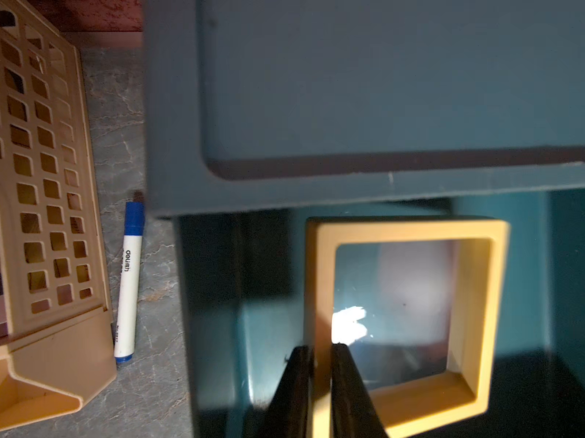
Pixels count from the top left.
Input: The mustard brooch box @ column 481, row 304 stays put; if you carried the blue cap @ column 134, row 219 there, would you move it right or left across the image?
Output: right
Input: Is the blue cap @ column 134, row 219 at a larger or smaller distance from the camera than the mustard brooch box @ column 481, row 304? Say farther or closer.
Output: farther
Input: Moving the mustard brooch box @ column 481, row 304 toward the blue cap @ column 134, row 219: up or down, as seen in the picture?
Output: up
